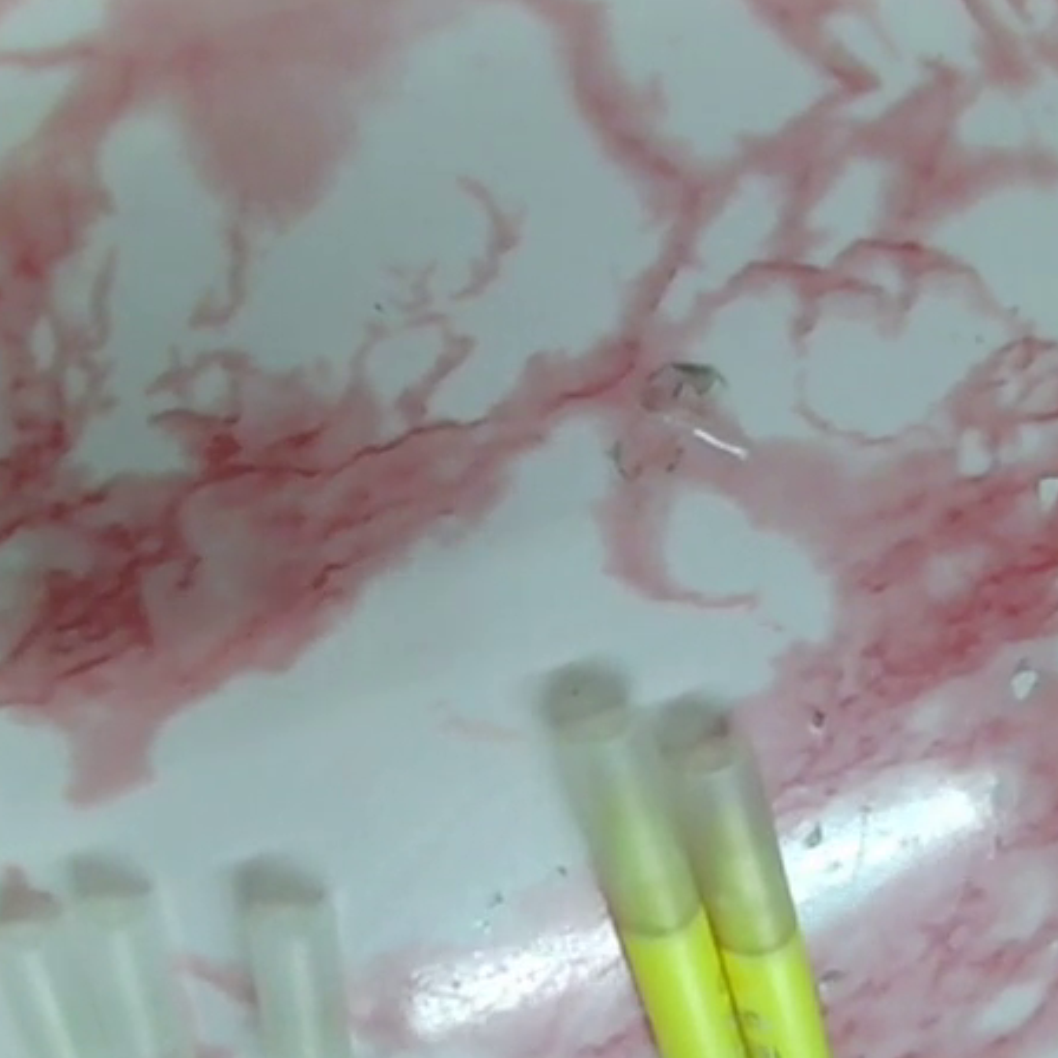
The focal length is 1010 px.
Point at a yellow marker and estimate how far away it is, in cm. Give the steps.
Pixel: (721, 804)
Opposite edges: (722, 956), (802, 935)
Apparent span = sqrt((802 - 722)^2 + (956 - 935)^2) = 83 px
Physical span ≈ 1.4 cm
Distance from the camera = focal length * physical span / apparent span = 1010 * 1.4 / 83 = 17.0 cm
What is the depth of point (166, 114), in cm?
12.8
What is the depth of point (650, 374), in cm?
15.3
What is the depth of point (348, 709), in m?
0.156
